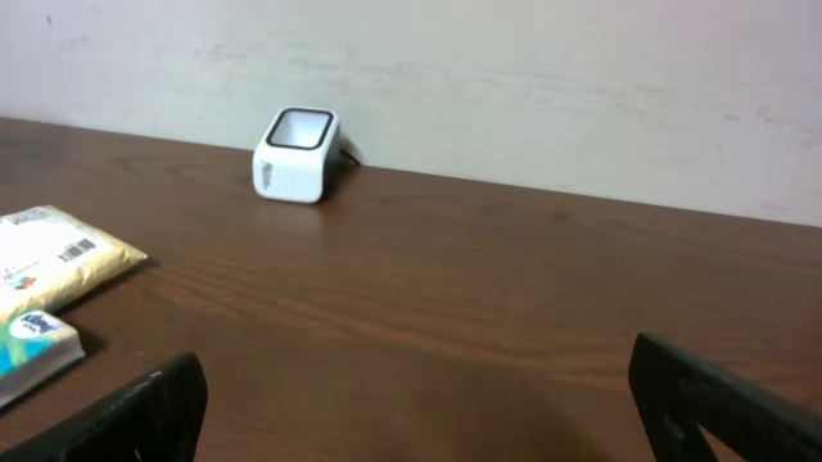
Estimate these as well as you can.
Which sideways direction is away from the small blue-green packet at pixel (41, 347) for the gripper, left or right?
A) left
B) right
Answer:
B
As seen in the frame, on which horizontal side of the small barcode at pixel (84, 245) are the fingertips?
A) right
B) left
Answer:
A
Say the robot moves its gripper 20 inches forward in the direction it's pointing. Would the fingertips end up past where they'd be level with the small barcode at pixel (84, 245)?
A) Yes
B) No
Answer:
A
